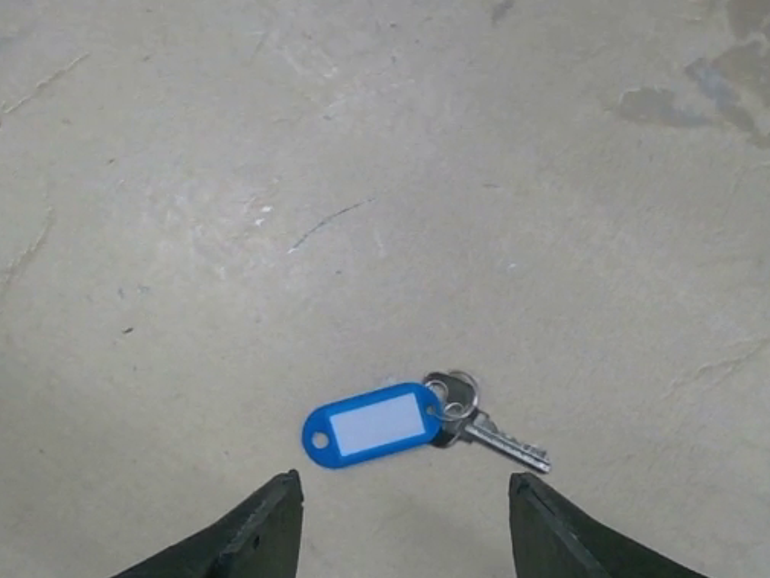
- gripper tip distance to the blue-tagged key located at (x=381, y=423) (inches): 3.1
